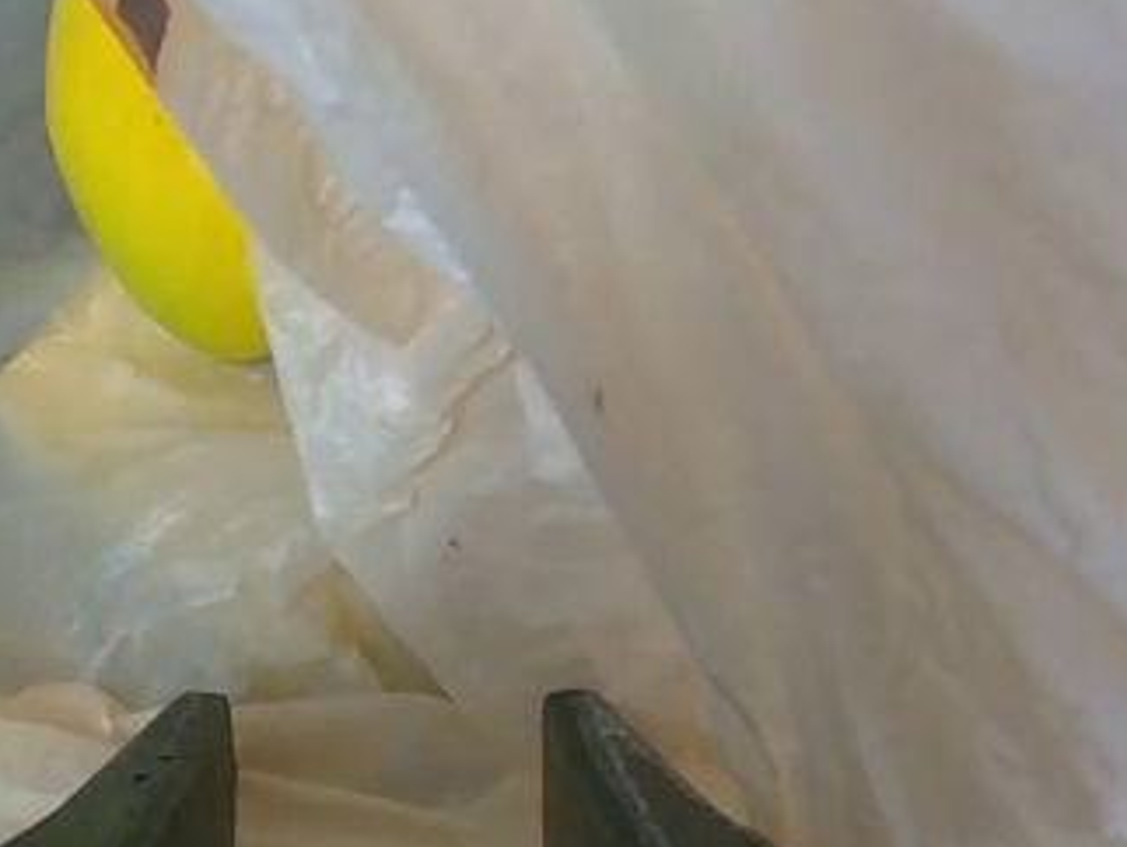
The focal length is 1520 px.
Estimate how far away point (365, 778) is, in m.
0.15
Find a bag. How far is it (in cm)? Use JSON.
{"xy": [743, 92], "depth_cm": 13.7}
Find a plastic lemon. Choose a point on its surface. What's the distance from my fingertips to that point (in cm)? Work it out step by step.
Where the fingertips would meet: at (390, 726), depth ~ 14.9 cm
Plastic lemon: at (155, 215), depth ~ 15.0 cm
Forward = object depth - fingertip depth = 15.0 - 14.9 = 0.1 cm
Right of the fingertips ~ -2.3 cm
Down from the fingertips ~ -5.1 cm
Straight-line distance = sqrt(forward**2 + right**2 + down**2) = sqrt(0.1**2 + (-2.3)**2 + (-5.1)**2) = 5.6 cm
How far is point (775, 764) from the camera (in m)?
0.14
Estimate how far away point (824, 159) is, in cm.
13.8
